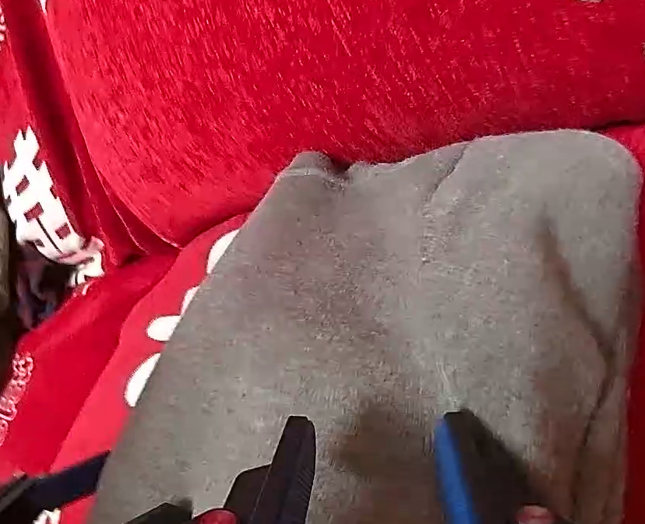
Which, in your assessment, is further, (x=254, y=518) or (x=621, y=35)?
(x=621, y=35)

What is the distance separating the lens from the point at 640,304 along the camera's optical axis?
0.141m

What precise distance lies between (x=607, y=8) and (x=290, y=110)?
187mm

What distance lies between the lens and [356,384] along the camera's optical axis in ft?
0.512

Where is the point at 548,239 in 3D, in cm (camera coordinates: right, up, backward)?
(7.6, 0.9, -15.0)

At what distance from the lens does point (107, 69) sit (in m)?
0.343

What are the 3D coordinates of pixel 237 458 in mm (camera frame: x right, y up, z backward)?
(-32, -70, -160)

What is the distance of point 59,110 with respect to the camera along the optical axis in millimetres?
490

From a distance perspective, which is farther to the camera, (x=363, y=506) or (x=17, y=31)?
(x=17, y=31)

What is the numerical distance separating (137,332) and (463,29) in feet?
1.322

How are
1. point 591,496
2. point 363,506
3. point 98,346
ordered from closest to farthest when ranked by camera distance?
1. point 591,496
2. point 363,506
3. point 98,346

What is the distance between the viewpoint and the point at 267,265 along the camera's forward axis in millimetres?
228

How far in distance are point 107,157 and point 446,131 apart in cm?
35.0

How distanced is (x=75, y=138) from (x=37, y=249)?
391mm

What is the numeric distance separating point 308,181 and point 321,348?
0.130 m

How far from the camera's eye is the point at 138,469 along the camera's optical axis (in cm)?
17.9

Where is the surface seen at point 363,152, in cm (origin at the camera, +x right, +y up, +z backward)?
(2.5, 6.9, -29.7)

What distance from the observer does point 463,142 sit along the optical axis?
0.258m

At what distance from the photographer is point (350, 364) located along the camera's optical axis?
6.44 inches

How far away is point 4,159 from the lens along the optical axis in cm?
73.3

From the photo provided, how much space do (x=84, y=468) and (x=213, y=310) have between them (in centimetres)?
11.8

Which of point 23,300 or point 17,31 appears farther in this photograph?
point 23,300

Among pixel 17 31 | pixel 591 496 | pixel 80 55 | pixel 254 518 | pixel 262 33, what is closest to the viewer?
pixel 254 518
